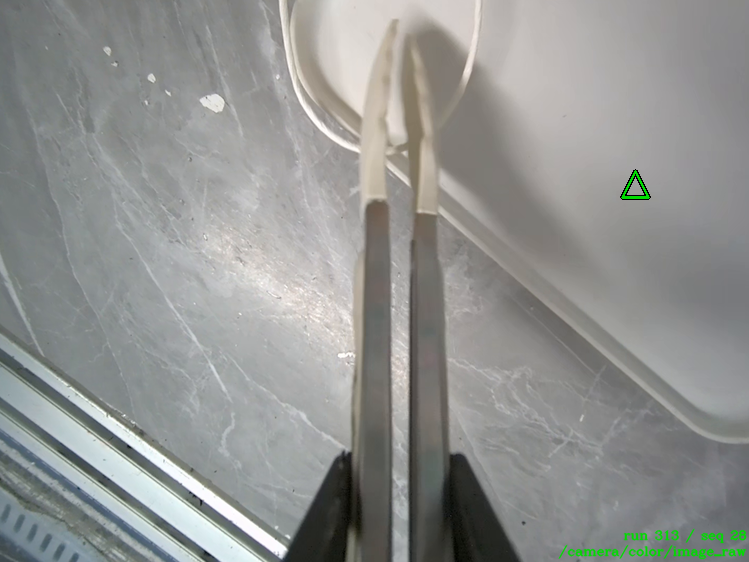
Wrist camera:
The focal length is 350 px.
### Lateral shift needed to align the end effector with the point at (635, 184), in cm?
11.7 cm right.

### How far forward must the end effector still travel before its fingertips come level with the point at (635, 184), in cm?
10.8 cm.

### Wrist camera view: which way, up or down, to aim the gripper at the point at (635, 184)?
Up.

